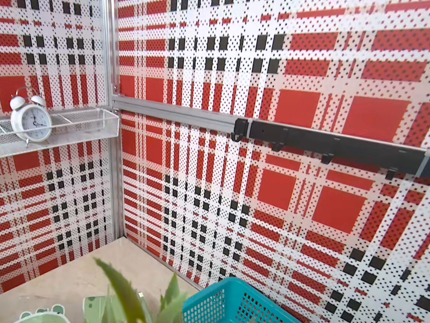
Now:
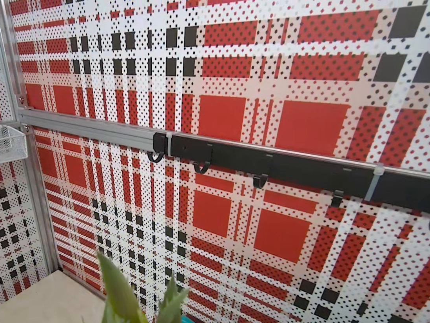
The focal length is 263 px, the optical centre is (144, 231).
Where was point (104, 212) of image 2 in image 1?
[175, 186]
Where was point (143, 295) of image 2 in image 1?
[200, 262]
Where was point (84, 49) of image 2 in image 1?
[181, 48]
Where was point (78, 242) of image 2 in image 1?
[145, 213]
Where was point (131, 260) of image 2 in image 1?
[194, 230]
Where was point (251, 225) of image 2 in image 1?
[312, 199]
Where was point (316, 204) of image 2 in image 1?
[373, 182]
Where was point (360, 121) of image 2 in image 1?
[418, 114]
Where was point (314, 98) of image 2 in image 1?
[380, 95]
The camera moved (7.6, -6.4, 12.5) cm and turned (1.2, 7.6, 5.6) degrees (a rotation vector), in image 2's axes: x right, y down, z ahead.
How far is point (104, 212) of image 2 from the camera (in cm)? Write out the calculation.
Same point in image 1: (175, 186)
Lens distortion: small
Corrected for the turn = (175, 186) rotated by (-1.2, -7.6, -5.6) degrees = (136, 191)
Disparity in x = 136 - 104 = 32 px
Pixels from centre = 136 - 144 = -8 px
Depth = (focal length * move right - pixels from centre * move ahead) / disparity = (263 * 7.6 - (-8) * 12.5) / 32 = (1998.8 - (-100)) / 32 = 2098.8 / 32 = 65.6 cm
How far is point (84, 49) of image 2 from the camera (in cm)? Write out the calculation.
Same point in image 1: (181, 48)
Lens distortion: small, but non-square pixels can throw off triangulation
Depth by eye: about 49.3 cm
